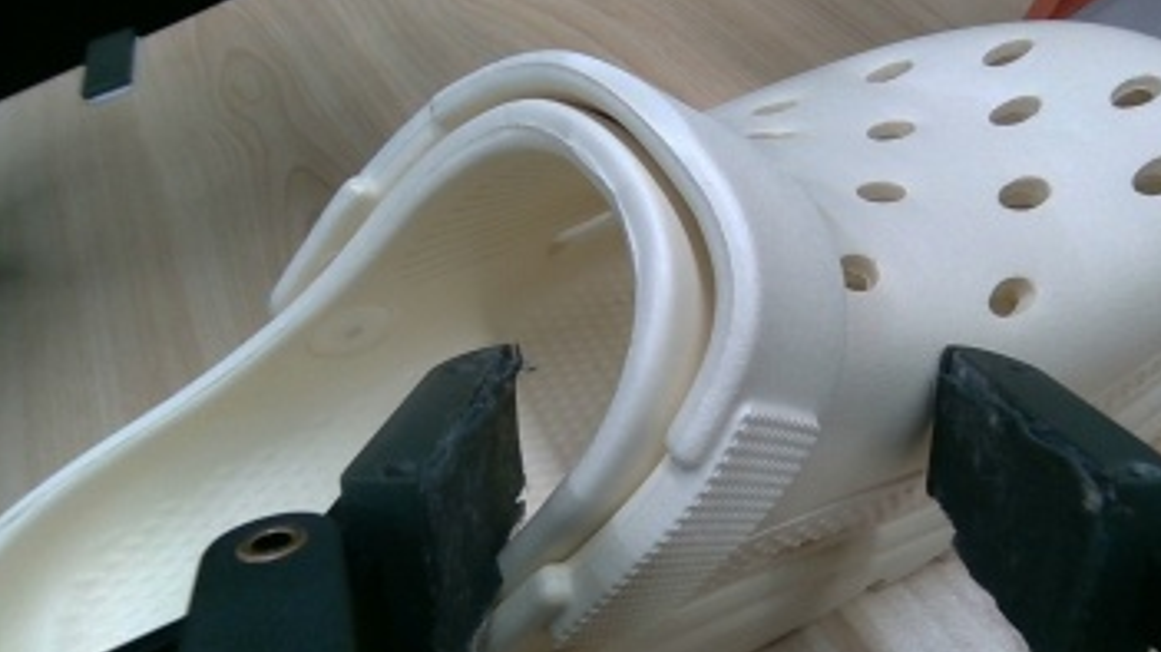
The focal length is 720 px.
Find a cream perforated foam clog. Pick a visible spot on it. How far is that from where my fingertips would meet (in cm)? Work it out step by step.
Where the fingertips would meet: pixel (726, 402), depth ≈ 11.2 cm
Cream perforated foam clog: pixel (1000, 186), depth ≈ 9.8 cm
Ahead = object depth − fingertip depth = 9.8 − 11.2 = -1.4 cm
Right of the fingertips ≈ 3.6 cm
Down from the fingertips ≈ -3.0 cm
Straight-line distance = √(ahead² + right² + down²) = √((-1.4)² + 3.6² + (-3.0)²) = 4.9 cm
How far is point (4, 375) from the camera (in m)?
0.222
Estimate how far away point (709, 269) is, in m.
0.080
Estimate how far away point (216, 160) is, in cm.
26.4
